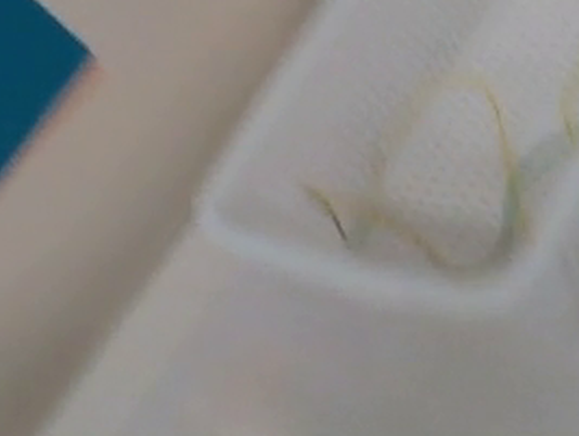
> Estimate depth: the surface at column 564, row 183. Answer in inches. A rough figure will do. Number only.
14
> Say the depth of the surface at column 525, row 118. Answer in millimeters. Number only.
551
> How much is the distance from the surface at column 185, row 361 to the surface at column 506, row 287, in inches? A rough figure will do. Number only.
13
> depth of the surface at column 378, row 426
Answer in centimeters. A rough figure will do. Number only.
49
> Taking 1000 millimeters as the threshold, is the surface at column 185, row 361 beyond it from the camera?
No.
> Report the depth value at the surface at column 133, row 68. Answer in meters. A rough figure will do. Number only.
0.78
